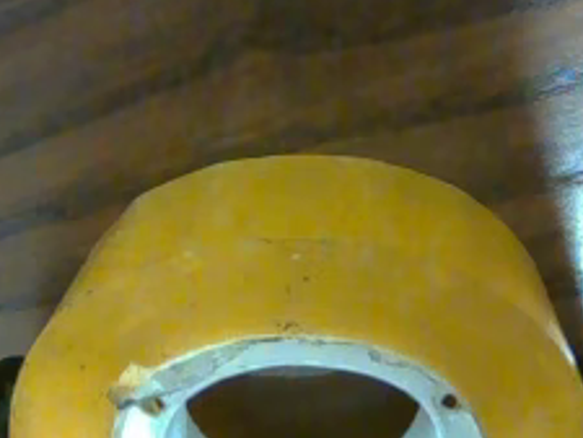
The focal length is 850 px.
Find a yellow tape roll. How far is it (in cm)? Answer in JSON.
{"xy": [322, 265], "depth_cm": 7.2}
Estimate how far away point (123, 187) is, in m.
0.090
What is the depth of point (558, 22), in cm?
8.2
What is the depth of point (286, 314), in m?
0.072
